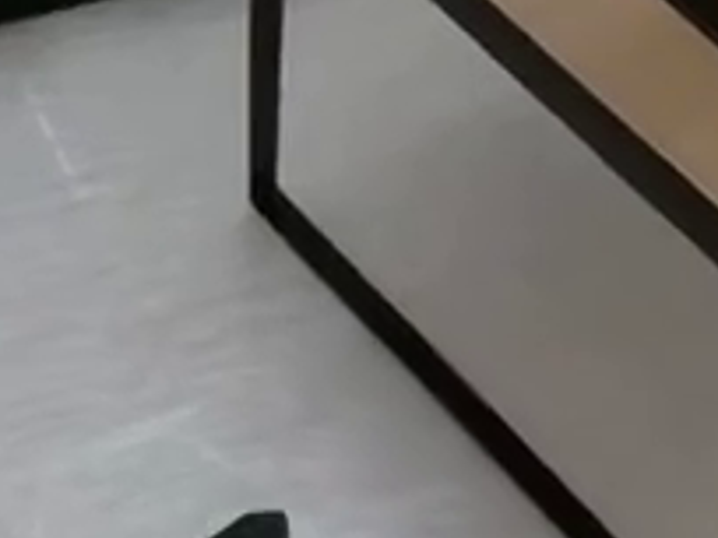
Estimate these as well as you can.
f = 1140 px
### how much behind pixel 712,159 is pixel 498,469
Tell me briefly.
Compared with pixel 712,159, pixel 498,469 is farther from the lens by 4.7 in.

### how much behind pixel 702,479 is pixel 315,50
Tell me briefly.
Compared with pixel 702,479, pixel 315,50 is farther from the lens by 3.2 in.

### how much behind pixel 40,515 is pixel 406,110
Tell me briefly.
Compared with pixel 40,515, pixel 406,110 is farther from the lens by 3.5 in.

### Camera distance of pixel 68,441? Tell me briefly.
Pixel 68,441 appears at a camera distance of 12.9 in.

